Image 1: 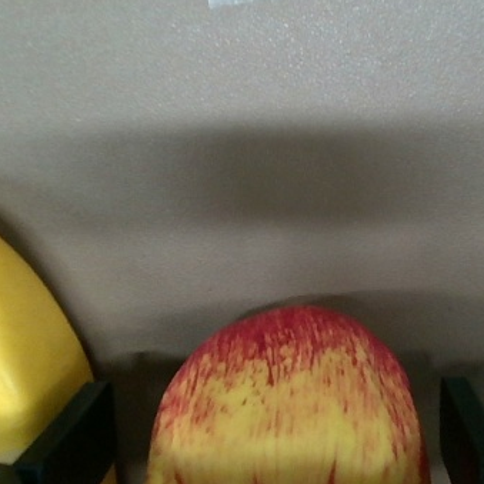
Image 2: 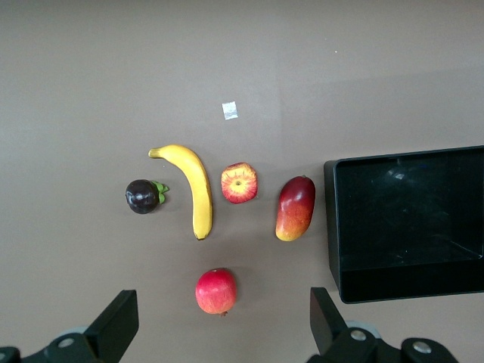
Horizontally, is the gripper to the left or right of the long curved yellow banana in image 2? right
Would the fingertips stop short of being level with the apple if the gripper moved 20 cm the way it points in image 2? yes
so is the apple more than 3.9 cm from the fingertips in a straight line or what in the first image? yes
